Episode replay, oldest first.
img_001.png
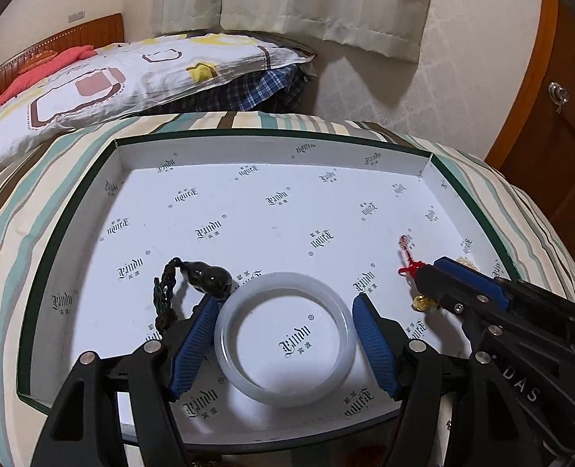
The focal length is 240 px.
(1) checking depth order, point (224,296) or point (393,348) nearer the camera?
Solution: Point (393,348).
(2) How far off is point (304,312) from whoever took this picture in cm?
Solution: About 13.0 cm.
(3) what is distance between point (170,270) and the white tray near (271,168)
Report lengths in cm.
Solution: About 13.1 cm.
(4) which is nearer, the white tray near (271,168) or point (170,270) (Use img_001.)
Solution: Point (170,270).
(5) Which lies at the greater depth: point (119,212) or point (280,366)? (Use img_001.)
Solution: Point (119,212).
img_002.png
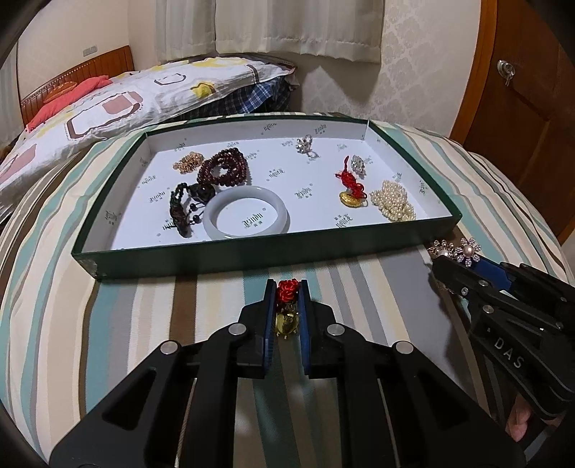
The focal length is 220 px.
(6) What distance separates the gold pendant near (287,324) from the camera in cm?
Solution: About 11.8 cm.
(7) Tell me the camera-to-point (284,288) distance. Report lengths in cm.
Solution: About 11.5 cm.
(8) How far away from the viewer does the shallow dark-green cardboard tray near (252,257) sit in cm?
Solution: About 14.1 cm.
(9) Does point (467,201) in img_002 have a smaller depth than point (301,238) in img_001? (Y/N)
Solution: N.
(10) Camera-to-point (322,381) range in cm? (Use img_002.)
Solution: About 10.5 cm.
